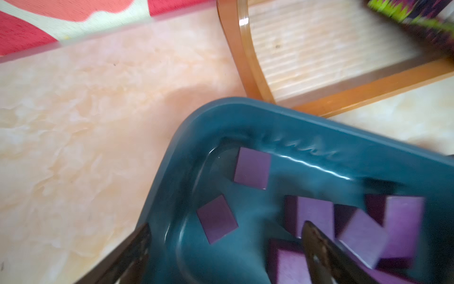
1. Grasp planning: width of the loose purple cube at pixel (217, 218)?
29 mm.
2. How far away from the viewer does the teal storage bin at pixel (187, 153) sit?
134 mm.
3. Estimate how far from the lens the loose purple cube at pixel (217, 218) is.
145 mm.
